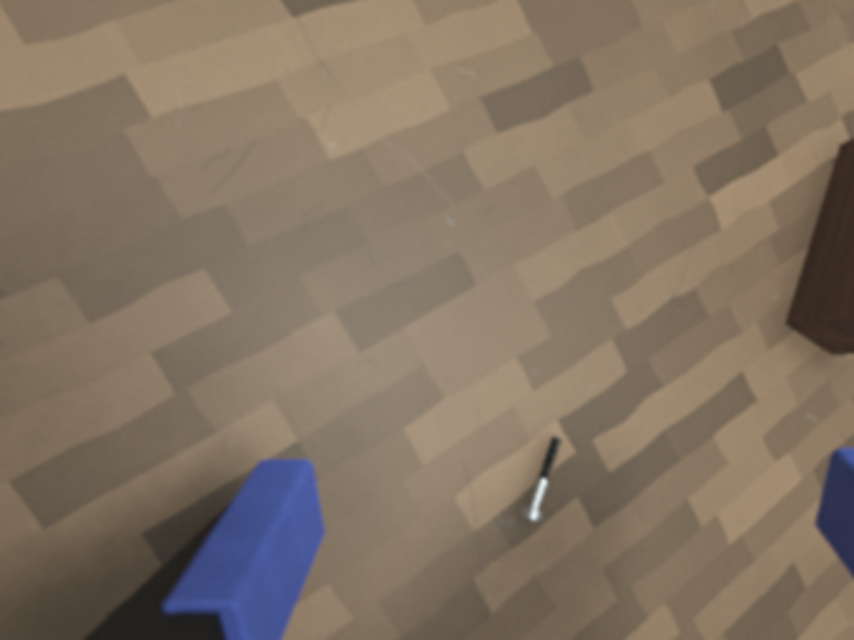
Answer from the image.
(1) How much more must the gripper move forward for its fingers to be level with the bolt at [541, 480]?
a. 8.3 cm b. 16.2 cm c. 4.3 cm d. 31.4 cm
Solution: c
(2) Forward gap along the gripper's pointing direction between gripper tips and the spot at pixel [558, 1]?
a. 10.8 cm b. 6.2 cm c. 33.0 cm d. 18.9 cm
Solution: a
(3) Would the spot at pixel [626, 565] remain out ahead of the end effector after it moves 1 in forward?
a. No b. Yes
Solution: b
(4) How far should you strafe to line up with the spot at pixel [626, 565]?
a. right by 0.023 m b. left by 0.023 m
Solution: a
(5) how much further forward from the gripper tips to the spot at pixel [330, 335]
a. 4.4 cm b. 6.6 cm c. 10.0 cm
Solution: a
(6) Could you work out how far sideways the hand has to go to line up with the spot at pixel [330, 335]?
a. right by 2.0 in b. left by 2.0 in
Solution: b
